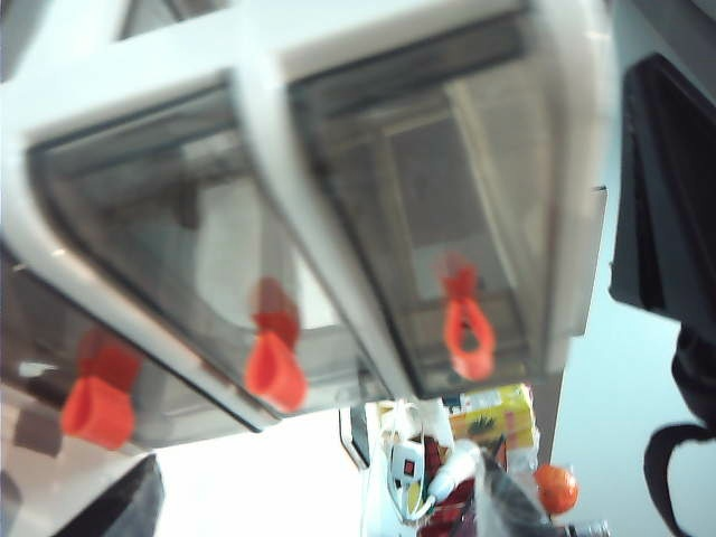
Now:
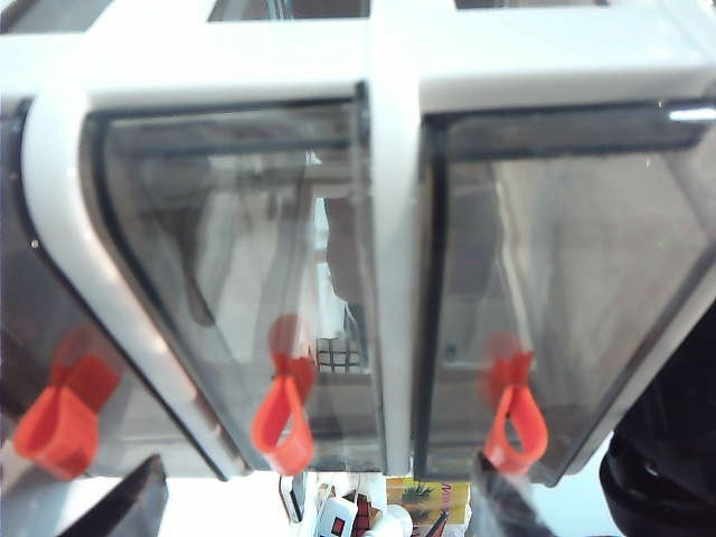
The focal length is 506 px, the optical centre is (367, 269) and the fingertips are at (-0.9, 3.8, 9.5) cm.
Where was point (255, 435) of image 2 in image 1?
[250, 382]
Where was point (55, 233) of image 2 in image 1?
[30, 254]
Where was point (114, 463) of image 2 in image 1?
[166, 436]
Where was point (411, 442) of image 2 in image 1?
[400, 367]
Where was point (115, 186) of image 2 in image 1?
[66, 204]
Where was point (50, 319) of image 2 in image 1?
[65, 325]
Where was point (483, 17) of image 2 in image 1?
out of view
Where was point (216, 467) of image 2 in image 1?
[244, 420]
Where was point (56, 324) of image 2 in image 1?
[71, 328]
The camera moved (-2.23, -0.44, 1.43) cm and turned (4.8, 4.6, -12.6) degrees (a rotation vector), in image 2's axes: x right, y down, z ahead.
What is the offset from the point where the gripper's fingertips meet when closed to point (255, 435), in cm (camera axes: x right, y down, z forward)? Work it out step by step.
Match in image 1: (250, 382)
Lens distortion: small
Without the rotation = (250, 382) rotated by (-4.8, -4.6, 12.6) degrees = (176, 396)
Disparity in x = 176 - 255 = -79 px
Pixels from centre = 176 - 367 = -191 px
Depth = (focal length * move right - pixels from centre * move ahead) / disparity = (506 * (-2.23) - (-191) * 1.43) / (-79) = (-1128.38 - (-273.13)) / (-79) = -855.25 / (-79) = 10.8 cm
Right of the camera = (x - centre x) * depth / focal length = (255 - 367) * 10.8 / 506 = -2.4 cm
Down from the camera = (y - centre y) * depth / focal length = (435 - 269) * 10.8 / 506 = 3.5 cm
Offset = (right, down, depth) - fingertips = (-2.4, 3.5, 10.8) - (-0.9, 3.8, 9.5) = (-1.5, -0.3, 1.3) cm
Is that point where the fingertips would close? maybe
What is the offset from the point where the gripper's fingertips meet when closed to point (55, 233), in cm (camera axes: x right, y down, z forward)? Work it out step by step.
Match in image 1: (30, 254)
Lens distortion: small
Without the rotation = (30, 254) rotated by (-4.8, -4.6, 12.6) degrees = (-22, 215)
Disparity in x = -22 - 55 = -77 px
Pixels from centre = -22 - 367 = -389 px
Depth = (focal length * move right - pixels from centre * move ahead) / disparity = (506 * (-2.23) - (-389) * 1.43) / (-77) = (-1128.38 - (-556.27)) / (-77) = -572.11 / (-77) = 7.4 cm
Right of the camera = (x - centre x) * depth / focal length = (55 - 367) * 7.4 / 506 = -4.6 cm
Down from the camera = (y - centre y) * depth / focal length = (233 - 269) * 7.4 / 506 = -0.5 cm
Offset = (right, down, depth) - fingertips = (-4.6, -0.5, 7.4) - (-0.9, 3.8, 9.5) = (-3.7, -4.3, -2.1) cm
Is that point where the fingertips would close? no
